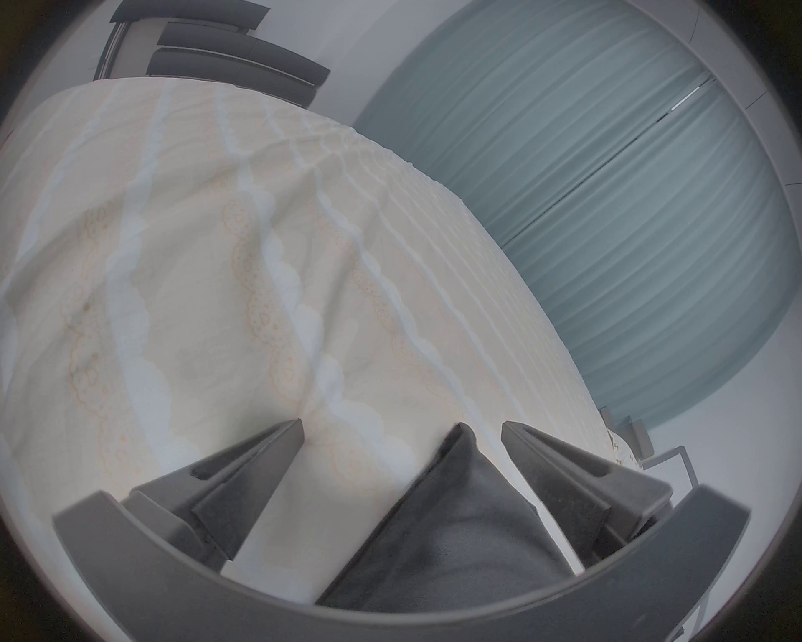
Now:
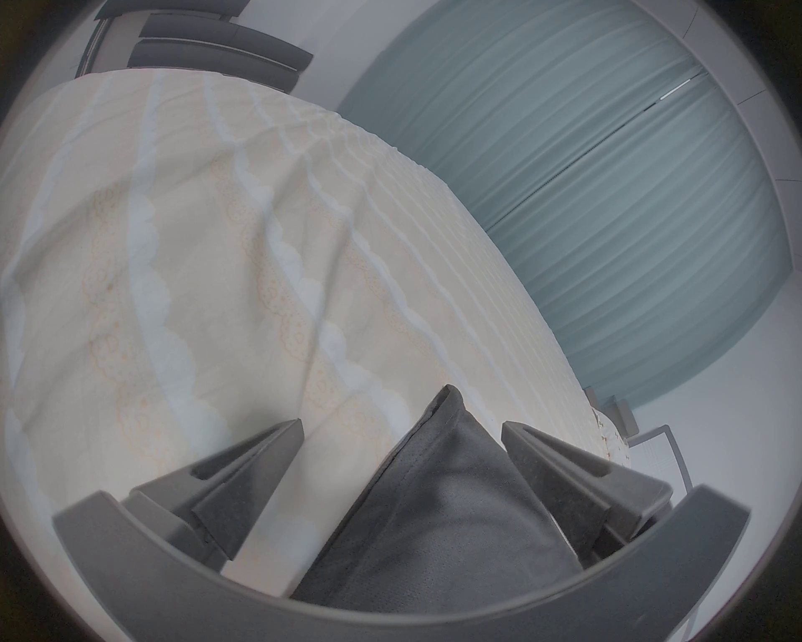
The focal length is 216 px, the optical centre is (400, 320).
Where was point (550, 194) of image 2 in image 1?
[566, 210]
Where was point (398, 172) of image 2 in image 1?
[413, 188]
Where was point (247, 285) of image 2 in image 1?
[239, 317]
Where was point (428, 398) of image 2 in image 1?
[437, 440]
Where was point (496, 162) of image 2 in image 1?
[511, 177]
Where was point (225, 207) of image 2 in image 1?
[222, 226]
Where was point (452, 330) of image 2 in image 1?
[467, 360]
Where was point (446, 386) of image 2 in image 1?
[459, 425]
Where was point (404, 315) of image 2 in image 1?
[416, 346]
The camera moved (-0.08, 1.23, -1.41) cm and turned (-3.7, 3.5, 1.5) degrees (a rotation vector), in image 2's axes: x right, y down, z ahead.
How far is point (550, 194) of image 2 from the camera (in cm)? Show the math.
Same point in image 1: (566, 210)
Lens distortion: too large to triangulate
Estimated depth ≈ 97.8 cm
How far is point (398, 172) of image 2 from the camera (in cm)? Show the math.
Same point in image 1: (413, 188)
Lens distortion: too large to triangulate
Estimated depth ≈ 42.5 cm
